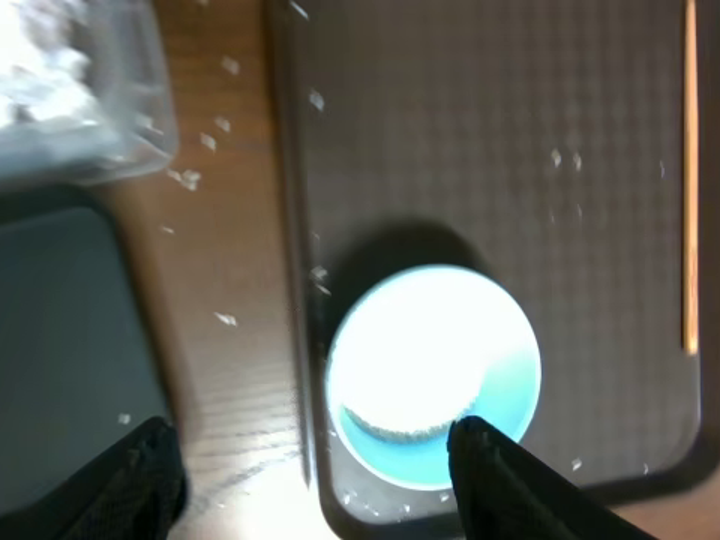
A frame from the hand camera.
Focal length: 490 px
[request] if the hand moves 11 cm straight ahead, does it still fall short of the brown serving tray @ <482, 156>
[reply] Yes.
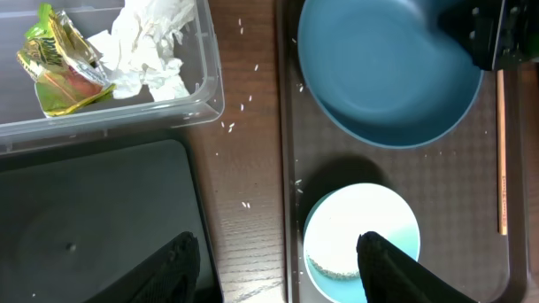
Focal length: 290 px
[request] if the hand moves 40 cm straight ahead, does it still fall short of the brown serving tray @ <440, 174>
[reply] No.
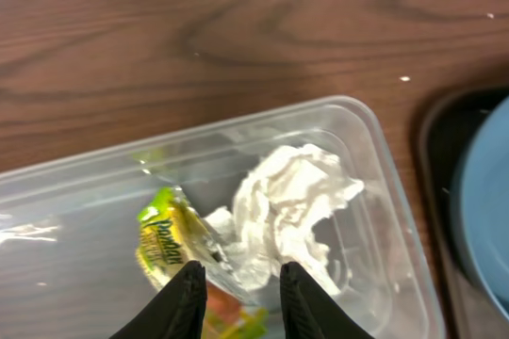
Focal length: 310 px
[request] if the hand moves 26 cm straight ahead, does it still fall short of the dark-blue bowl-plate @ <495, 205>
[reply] No.
